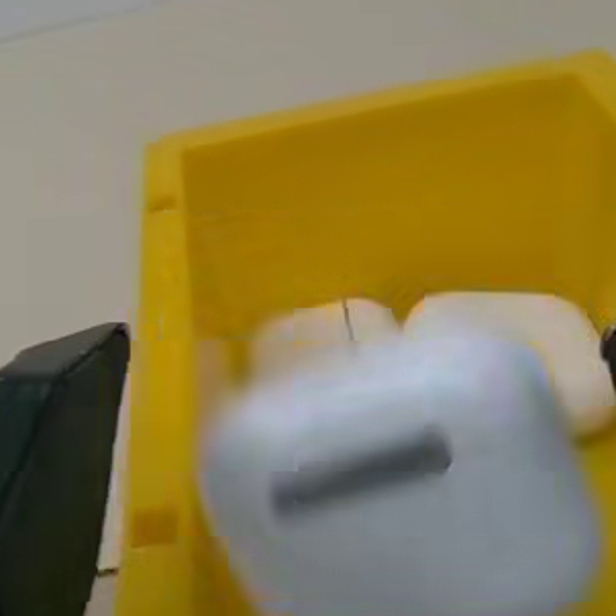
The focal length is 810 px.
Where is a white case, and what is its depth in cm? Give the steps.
Position in the image: (402, 490)
Endpoints: (229, 562), (571, 439)
Size in pixels = √((571 − 229)² + (562 − 439)²) = 363 px
True size ≈ 5.4 cm
Distance from the camera = focal length × true size / size in pixels = 810 × 5.4 / 363 = 12.0 cm
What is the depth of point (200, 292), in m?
0.18
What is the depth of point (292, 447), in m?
0.12
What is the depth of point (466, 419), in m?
0.11
